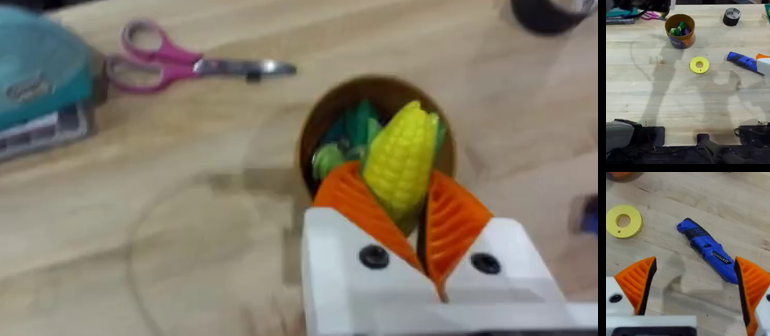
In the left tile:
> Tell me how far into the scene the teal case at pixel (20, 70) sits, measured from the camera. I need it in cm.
35.7
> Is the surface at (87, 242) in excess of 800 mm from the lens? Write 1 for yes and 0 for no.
0
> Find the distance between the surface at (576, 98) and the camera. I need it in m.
0.467
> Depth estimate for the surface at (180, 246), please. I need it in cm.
39.6
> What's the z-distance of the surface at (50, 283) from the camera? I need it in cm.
37.8
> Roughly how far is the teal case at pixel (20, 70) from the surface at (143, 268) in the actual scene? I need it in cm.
22.5
